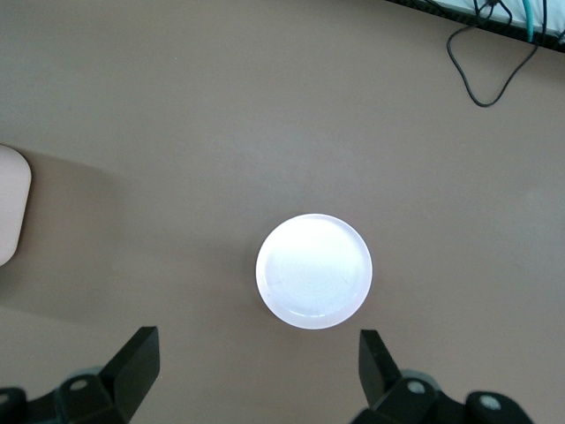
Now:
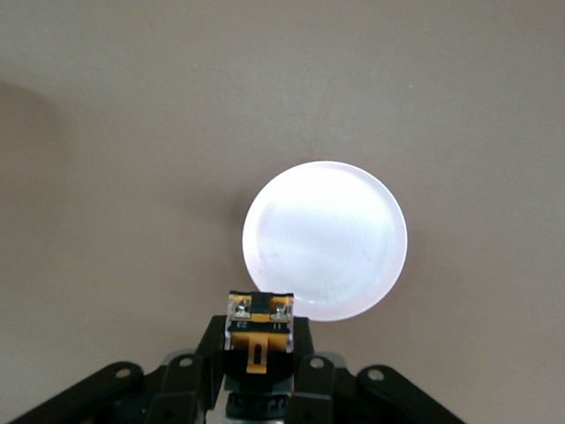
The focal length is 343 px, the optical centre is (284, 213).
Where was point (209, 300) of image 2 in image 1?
[229, 320]
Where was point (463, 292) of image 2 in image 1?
[415, 303]
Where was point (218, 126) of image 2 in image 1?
[235, 191]
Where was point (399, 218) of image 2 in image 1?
[366, 253]
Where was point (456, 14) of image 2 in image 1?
[393, 116]
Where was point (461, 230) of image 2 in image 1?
[409, 258]
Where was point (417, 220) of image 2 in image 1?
[378, 252]
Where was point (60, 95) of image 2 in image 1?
[118, 172]
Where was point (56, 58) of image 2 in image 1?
[116, 146]
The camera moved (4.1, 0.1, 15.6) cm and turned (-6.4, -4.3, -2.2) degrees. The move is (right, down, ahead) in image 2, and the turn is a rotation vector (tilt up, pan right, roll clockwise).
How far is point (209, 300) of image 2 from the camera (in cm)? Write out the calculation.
Match in image 1: (229, 320)
Lens distortion: small
Without the rotation = (229, 320) rotated by (6.4, 4.3, 2.2) degrees = (253, 277)
Parallax in x = 253 - 209 = 44 px
Pixels from centre = 253 - 284 = -31 px
Depth = (focal length * move right - pixels from centre * move ahead) / parallax = (343 * 4.1 - (-31) * 15.6) / 44 = (1406.3 - (-483.6)) / 44 = 1889.9 / 44 = 43.0 cm
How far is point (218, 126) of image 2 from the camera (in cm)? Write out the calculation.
Match in image 1: (235, 191)
Lens distortion: small
Without the rotation = (235, 191) rotated by (6.4, 4.3, 2.2) degrees = (262, 151)
Parallax in x = 262 - 218 = 44 px
Pixels from centre = 262 - 284 = -22 px
Depth = (focal length * move right - pixels from centre * move ahead) / parallax = (343 * 4.1 - (-22) * 15.6) / 44 = (1406.3 - (-343.2)) / 44 = 1749.5 / 44 = 39.8 cm
